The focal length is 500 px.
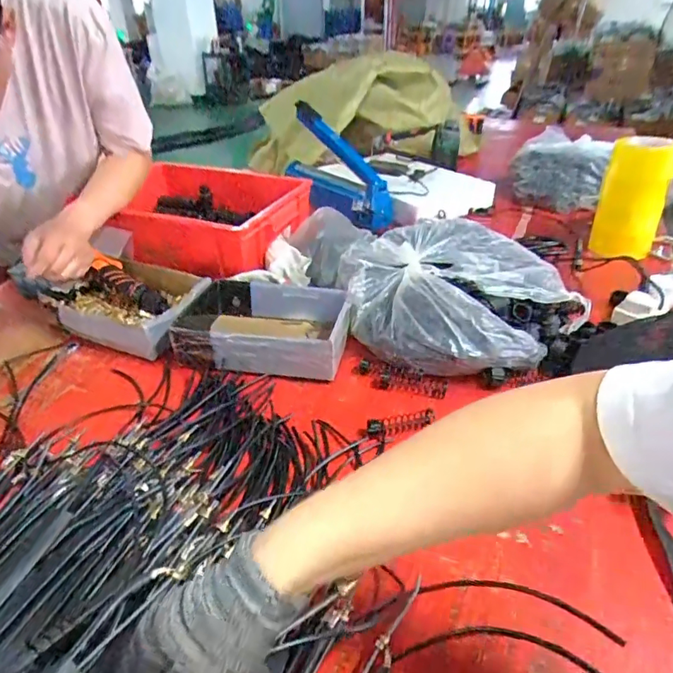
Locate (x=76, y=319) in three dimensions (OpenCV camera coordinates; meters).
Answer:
(-0.407, -0.027, 0.780)

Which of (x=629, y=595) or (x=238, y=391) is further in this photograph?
(x=238, y=391)

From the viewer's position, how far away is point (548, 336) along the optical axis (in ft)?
2.543

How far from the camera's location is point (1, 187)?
34.99 inches

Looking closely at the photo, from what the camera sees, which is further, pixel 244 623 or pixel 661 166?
pixel 661 166

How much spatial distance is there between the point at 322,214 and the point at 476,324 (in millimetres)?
478

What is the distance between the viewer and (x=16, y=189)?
35.46 inches

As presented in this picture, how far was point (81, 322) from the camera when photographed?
2.562ft

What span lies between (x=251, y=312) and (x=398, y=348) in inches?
11.33

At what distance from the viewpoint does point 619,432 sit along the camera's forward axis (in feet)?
0.858

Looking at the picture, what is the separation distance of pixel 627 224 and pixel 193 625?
1079 mm

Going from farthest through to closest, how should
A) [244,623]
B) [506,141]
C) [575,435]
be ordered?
[506,141] → [575,435] → [244,623]

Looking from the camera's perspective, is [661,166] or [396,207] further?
[396,207]

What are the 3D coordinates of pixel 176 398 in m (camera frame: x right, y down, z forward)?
(-0.235, 0.090, 0.730)

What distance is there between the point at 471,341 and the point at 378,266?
8.02 inches

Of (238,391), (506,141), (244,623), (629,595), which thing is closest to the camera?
(244,623)

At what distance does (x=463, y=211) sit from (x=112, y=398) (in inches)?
36.81

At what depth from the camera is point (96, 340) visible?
80.1 centimetres

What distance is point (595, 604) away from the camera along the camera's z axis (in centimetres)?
44.3

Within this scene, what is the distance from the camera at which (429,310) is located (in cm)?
69.9

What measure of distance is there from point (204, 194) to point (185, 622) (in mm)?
988

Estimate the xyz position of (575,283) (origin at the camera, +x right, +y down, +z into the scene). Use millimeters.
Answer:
(439, -98, 914)

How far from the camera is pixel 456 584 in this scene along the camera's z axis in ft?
1.520
